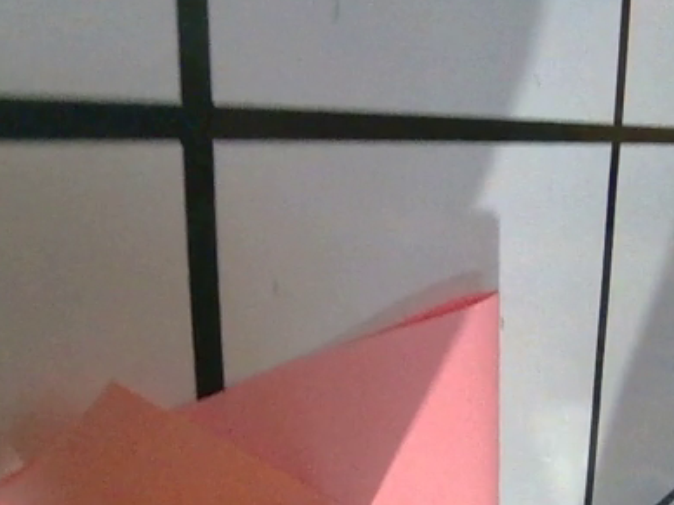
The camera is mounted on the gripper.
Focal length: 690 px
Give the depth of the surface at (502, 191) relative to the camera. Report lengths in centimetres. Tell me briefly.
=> The camera sees the surface at (502, 191) at a depth of 11.5 centimetres.
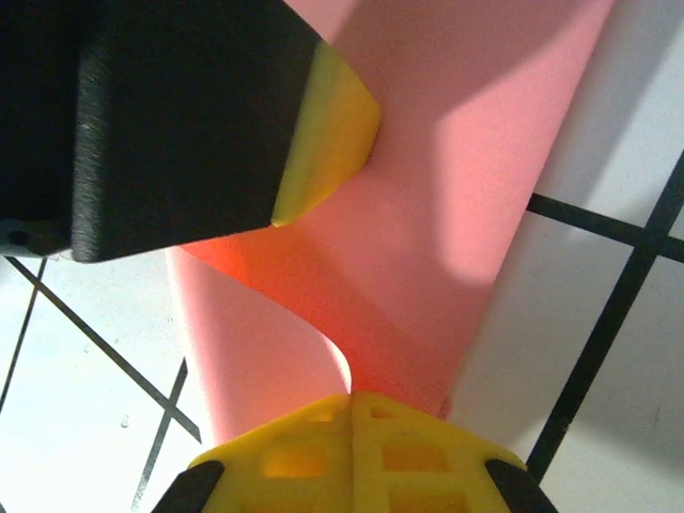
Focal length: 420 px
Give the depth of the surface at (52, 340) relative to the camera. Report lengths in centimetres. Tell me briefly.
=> The camera sees the surface at (52, 340) at a depth of 17.9 centimetres.
